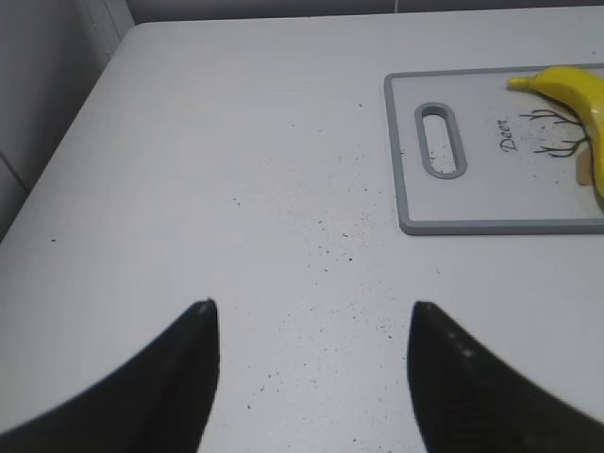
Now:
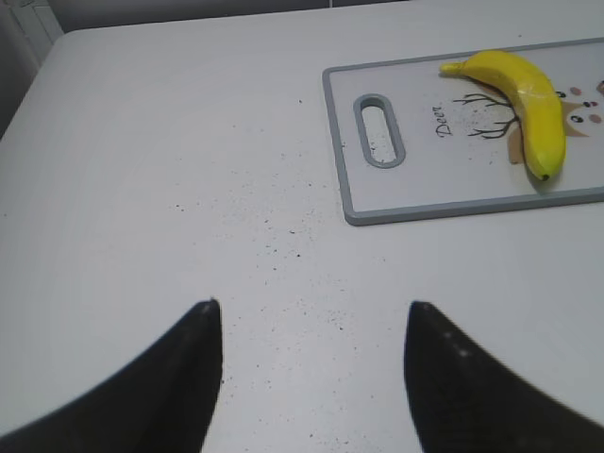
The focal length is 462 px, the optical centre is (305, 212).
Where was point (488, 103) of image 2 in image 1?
[557, 120]
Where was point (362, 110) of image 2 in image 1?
[424, 118]
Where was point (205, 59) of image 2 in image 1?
[269, 58]
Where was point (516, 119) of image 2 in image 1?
[587, 139]
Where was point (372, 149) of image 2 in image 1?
[431, 159]
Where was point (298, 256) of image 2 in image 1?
[350, 259]
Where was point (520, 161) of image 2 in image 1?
[589, 183]
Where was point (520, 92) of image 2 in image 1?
[593, 111]
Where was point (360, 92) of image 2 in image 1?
[423, 100]
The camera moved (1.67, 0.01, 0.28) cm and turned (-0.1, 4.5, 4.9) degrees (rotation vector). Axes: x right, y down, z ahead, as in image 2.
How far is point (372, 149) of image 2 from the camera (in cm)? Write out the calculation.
In image 1: (431, 159)
Lens distortion: small
Without the rotation = (431, 159) rotated by (0.1, -4.5, -4.9) degrees = (388, 150)
Disparity in x = 388 − 372 = 16 px
Pixels from centre = 388 − 305 = 83 px
Depth = (focal length × move right − pixels from centre × move ahead) / disparity = (462 × 1.67 − 83 × 0.28) / 16 = (771.54 − 23.24) / 16 = 748.3 / 16 = 46.8 cm
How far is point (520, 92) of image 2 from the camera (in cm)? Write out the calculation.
In image 1: (593, 111)
Lens distortion: small
Without the rotation = (593, 111) rotated by (0.1, -4.5, -4.9) degrees = (536, 93)
Disparity in x = 536 − 520 = 16 px
Pixels from centre = 536 − 305 = 231 px
Depth = (focal length × move right − pixels from centre × move ahead) / disparity = (462 × 1.67 − 231 × 0.28) / 16 = (771.54 − 64.68) / 16 = 706.86 / 16 = 44.2 cm
